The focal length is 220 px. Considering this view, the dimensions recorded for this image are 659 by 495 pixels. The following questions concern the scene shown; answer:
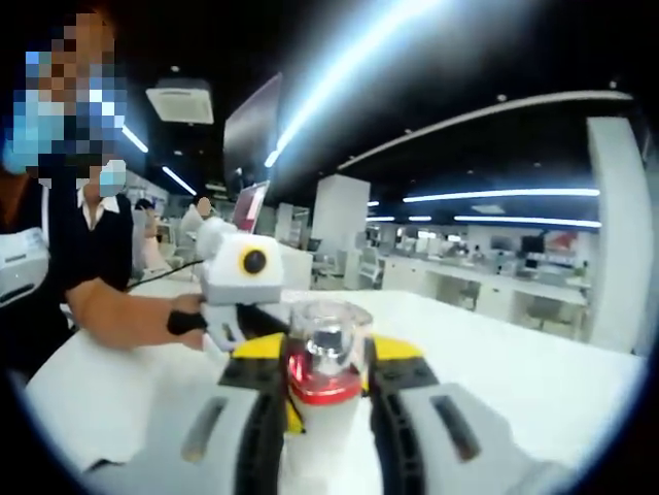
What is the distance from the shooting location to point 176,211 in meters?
5.09

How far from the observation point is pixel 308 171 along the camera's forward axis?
5.54 m

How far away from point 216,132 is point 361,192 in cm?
376.8

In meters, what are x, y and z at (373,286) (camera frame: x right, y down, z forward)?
(0.771, 0.725, 3.660)

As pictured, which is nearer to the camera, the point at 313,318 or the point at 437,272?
the point at 313,318

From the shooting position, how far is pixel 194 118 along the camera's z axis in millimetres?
2374

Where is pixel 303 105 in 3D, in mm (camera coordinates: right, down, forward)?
(-349, -1887, 2496)

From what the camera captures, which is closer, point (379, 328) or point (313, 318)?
point (313, 318)

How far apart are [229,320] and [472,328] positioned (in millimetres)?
684

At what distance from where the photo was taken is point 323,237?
5.13 m

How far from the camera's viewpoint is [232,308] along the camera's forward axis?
0.18 metres

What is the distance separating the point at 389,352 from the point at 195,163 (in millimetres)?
6299

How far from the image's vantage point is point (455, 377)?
29.0cm

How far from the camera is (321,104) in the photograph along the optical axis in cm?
254.5

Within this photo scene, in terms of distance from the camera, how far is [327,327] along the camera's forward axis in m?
0.09

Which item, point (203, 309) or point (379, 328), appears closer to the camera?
point (203, 309)

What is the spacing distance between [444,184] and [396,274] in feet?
9.98

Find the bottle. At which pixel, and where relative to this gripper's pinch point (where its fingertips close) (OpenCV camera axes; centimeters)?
(327, 340), offset (-1.2, -1.2, -3.7)
